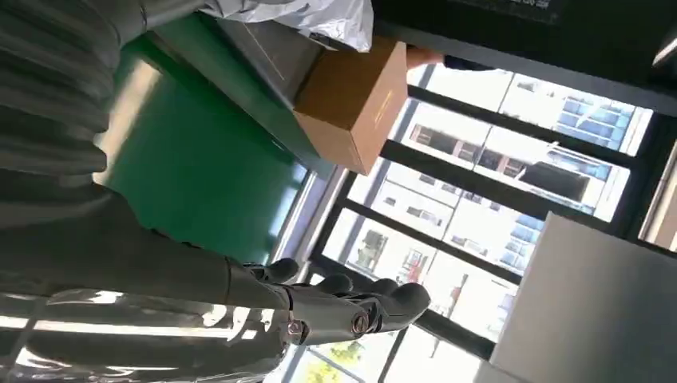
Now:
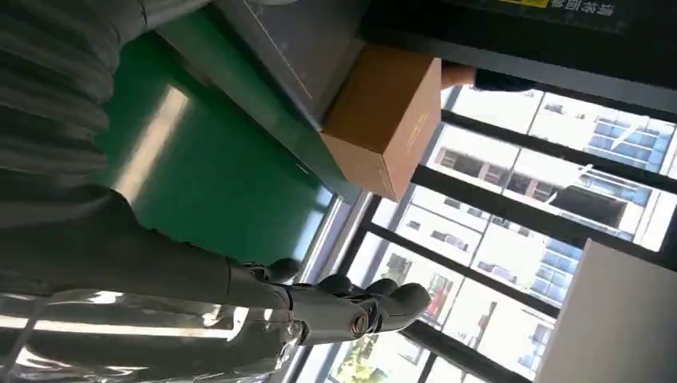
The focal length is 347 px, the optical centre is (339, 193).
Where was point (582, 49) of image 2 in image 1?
[523, 36]
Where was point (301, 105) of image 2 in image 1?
[273, 85]
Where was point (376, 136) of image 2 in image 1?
[344, 114]
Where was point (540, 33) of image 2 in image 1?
[488, 21]
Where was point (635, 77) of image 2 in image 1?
[565, 63]
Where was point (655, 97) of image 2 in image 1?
[581, 81]
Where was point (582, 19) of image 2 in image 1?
[523, 10]
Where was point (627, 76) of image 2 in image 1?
[558, 62]
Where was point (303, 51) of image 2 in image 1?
[274, 35]
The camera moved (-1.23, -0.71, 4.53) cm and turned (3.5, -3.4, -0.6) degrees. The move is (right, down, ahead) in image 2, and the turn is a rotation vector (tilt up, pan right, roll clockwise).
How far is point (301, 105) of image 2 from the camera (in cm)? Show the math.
Match in image 1: (273, 85)
Lens distortion: small
With the camera's turn undone = (273, 85) rotated by (-3.5, 3.4, 0.6) degrees = (296, 108)
Shift in x = 296 - 301 = -5 px, too small to triangulate
Estimated depth ≈ 43.7 cm
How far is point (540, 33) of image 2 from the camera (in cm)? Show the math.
Match in image 1: (488, 21)
Lens distortion: small
With the camera's turn undone = (488, 21) rotated by (-3.5, 3.4, 0.6) degrees = (510, 44)
Shift in x = 510 - 540 = -30 px
Pixels from centre = 510 - 339 = 171 px
Depth = (focal length * move right - pixels from centre * move ahead) / shift = (347 * (-1.23) - 171 * 4.53) / (-30) = (-426.81 - 774.63) / (-30) = -1201.44 / (-30) = 40.0 cm
